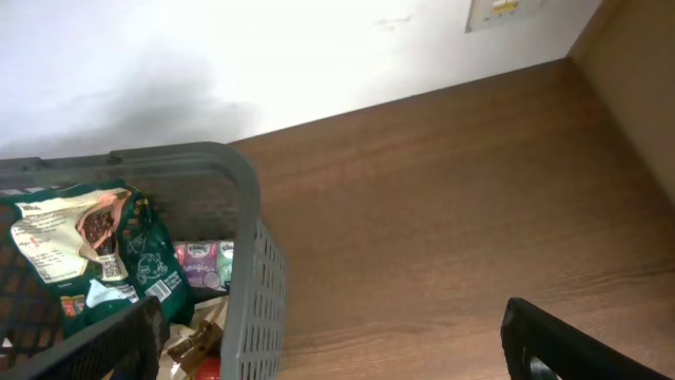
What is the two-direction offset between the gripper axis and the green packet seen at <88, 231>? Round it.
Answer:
left 30 cm, down 15 cm
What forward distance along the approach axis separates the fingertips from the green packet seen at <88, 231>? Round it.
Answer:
28 cm
